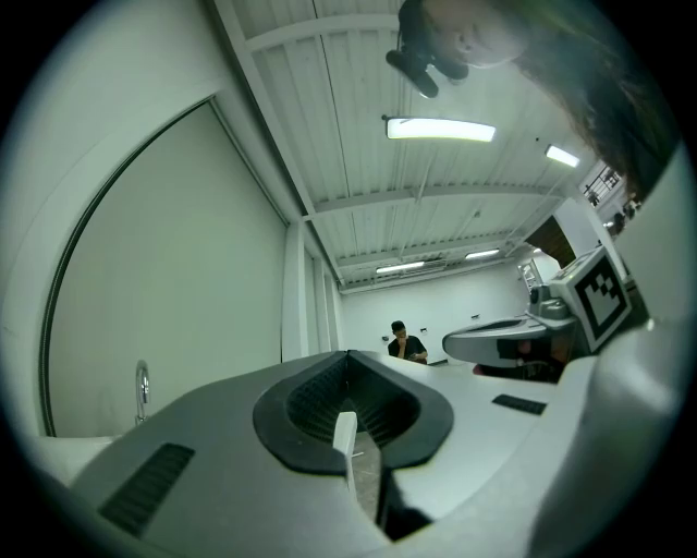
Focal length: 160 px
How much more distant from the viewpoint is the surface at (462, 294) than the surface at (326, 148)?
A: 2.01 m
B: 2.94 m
B
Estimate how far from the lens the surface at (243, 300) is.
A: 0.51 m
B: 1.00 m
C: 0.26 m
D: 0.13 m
B
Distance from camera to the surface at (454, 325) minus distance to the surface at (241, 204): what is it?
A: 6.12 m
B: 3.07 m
B
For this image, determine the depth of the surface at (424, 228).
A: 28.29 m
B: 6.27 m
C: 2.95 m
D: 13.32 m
C
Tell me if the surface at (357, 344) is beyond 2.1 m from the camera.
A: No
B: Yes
B
